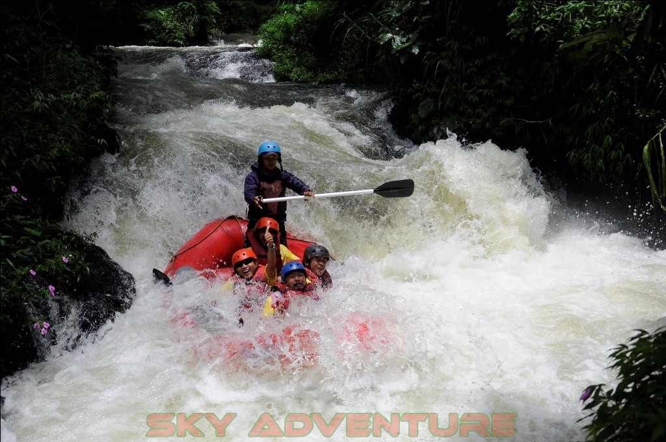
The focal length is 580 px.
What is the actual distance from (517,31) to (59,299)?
5.39 metres

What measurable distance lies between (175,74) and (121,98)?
177 cm

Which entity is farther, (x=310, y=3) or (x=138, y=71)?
(x=310, y=3)

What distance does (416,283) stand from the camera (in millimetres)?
5215

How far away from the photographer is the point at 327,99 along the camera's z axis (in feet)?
28.5

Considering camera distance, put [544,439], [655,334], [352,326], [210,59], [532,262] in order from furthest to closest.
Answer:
[210,59] > [532,262] > [352,326] > [544,439] > [655,334]

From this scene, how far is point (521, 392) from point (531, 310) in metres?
1.16

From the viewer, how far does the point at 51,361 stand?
384 centimetres

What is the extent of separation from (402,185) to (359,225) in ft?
2.80

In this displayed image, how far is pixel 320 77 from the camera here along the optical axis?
10477 millimetres

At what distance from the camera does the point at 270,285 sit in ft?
14.0

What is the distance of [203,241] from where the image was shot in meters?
4.95

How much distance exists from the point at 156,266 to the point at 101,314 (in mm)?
1128

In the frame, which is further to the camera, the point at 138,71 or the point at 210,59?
the point at 210,59

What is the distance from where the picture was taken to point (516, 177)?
21.7ft

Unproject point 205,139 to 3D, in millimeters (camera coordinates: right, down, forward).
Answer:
(-1422, -908, 6453)

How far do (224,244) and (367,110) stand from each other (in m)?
4.13

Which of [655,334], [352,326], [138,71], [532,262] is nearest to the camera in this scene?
[655,334]

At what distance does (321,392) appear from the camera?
3594 mm

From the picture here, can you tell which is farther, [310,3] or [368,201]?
[310,3]

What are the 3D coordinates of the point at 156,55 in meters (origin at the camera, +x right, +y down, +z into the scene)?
(-3.46, -3.25, 11.38)

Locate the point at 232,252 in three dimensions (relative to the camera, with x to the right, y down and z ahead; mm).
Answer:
(-873, 274, 5039)

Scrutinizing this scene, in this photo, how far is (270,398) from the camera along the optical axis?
3.52 meters
